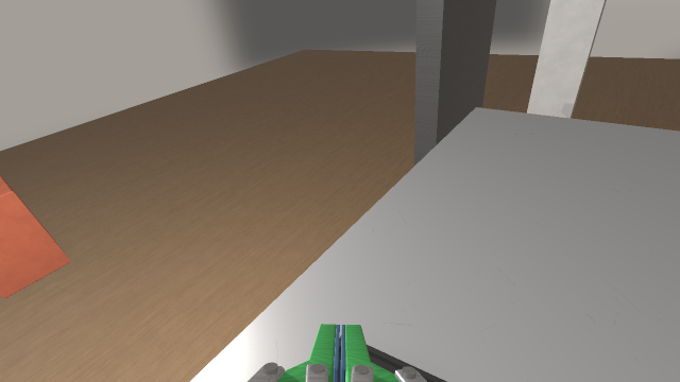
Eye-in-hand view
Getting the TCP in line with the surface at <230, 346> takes 6.2 inches left and 6.1 inches down.
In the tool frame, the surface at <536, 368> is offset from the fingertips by 9.0 inches right, 5.7 inches down and 9.3 inches forward.
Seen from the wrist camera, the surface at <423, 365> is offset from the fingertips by 3.9 inches right.
